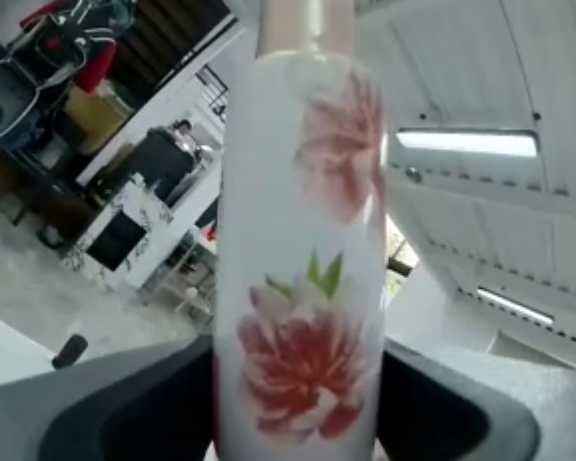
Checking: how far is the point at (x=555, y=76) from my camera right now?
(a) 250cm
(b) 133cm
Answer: b
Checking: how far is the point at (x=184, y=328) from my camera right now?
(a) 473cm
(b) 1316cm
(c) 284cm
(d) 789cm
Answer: c
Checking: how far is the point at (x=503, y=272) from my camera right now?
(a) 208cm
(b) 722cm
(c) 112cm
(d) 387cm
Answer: d
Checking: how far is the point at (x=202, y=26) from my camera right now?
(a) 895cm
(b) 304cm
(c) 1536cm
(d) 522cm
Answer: b
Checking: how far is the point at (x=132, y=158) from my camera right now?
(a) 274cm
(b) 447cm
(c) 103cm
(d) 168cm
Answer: a
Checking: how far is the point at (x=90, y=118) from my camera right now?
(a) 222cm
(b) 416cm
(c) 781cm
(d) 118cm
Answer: a
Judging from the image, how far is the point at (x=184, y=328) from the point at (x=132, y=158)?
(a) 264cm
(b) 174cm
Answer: b
